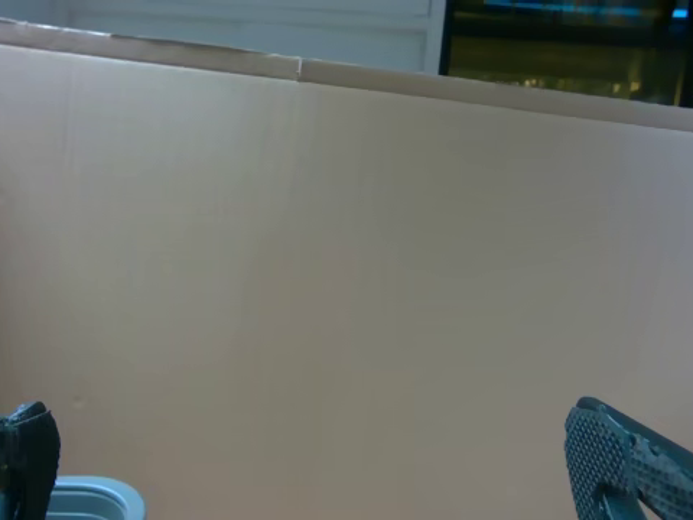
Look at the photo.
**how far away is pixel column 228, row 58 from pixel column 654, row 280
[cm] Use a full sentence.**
In the real scene, pixel column 654, row 280 and pixel column 228, row 58 are separated by 71.4 centimetres, point to point.

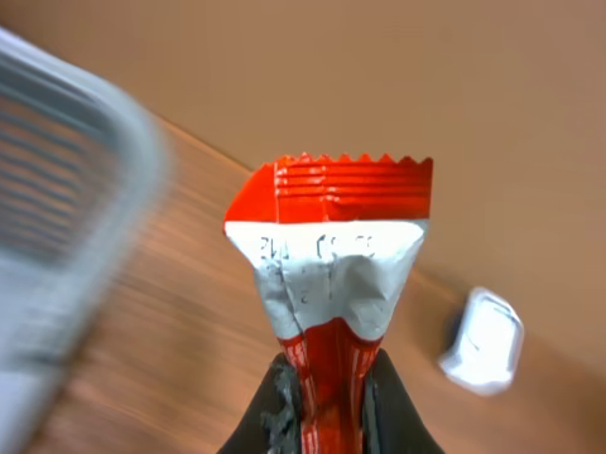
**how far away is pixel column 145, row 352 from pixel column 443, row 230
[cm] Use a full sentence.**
In the real scene, pixel column 443, row 230 and pixel column 145, row 352 are separated by 43.9 centimetres, point to point.

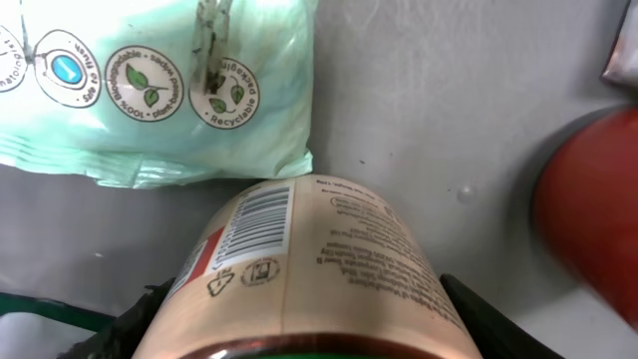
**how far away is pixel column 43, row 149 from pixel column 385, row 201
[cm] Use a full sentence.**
In the real scene, pixel column 385, row 201 and pixel column 43, row 149 are separated by 8.6 centimetres, point to point.

